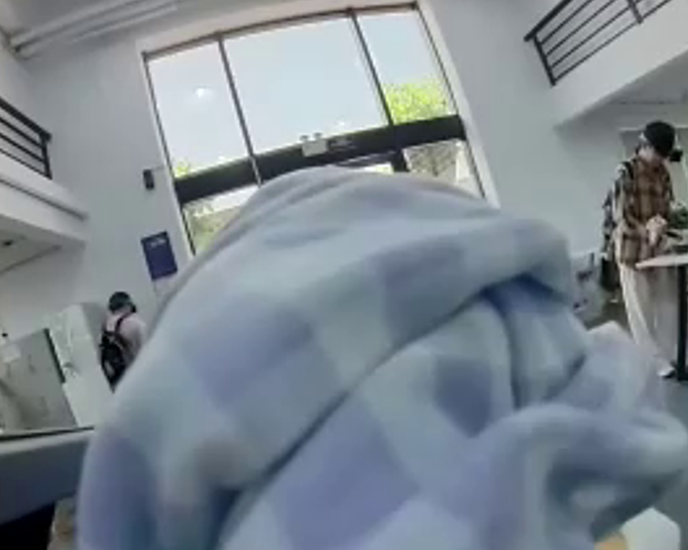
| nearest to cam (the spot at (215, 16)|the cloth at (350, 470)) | the cloth at (350, 470) |
